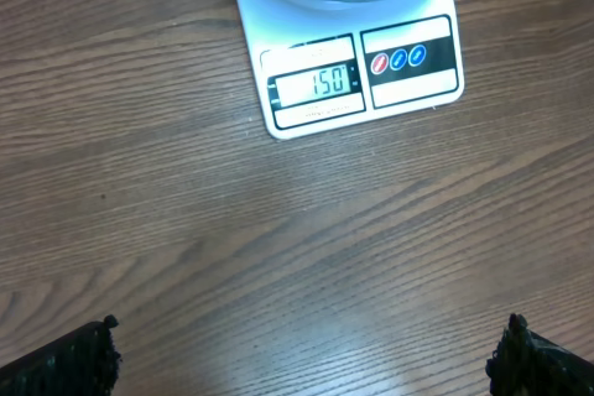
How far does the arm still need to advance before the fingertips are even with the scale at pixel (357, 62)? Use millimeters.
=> The scale at pixel (357, 62) is 236 mm ahead.
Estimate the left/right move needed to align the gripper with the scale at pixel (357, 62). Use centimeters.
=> My estimate is 3.2 cm to the right.
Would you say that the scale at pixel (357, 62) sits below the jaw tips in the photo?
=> No.
